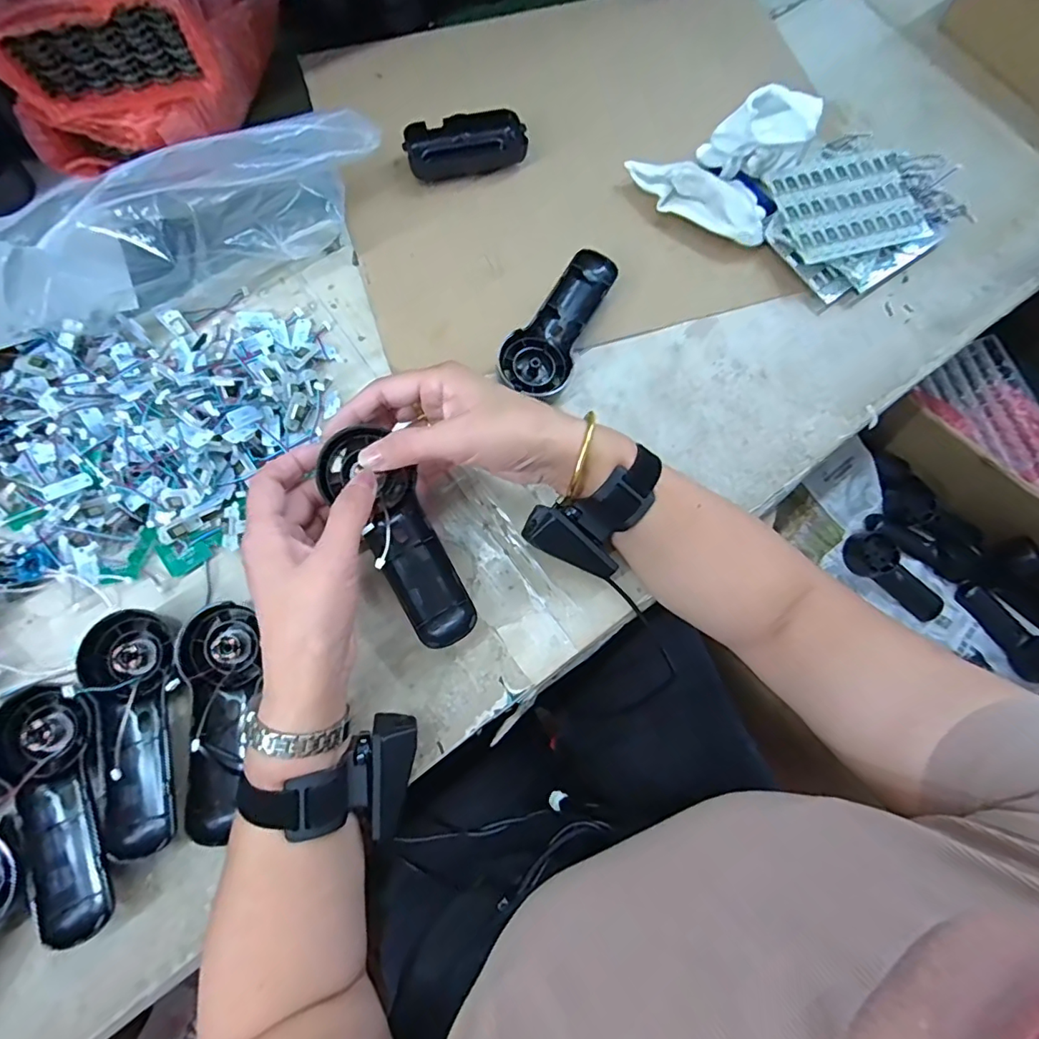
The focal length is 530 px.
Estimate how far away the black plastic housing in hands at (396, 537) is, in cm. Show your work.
Opposite edges: (336, 432), (471, 631)
Real size ≈ 15.7 cm
Size in pixels = sqrt((471 - 336)^2 + (631 - 432)^2) = 240 px
Distance from the camera = focal length * real size / size in pixels = 530 * 15.7 / 240 = 34.7 cm
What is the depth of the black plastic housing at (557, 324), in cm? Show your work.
Opposite edges: (591, 249), (520, 392)
Real size ≈ 13.7 cm
Size in pixels = sqrt((591 - 520)^2 + (392 - 249)^2) = 160 px
Distance from the camera = focal length * real size / size in pixels = 530 * 13.7 / 160 = 45.4 cm
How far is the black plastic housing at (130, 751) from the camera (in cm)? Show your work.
Opposite edges: (124, 610), (127, 861)
Real size ≈ 16.5 cm
Size in pixels = sqrt((127 - 124)^2 + (861 - 610)^2) = 251 px
Distance from the camera = focal length * real size / size in pixels = 530 * 16.5 / 251 = 34.8 cm
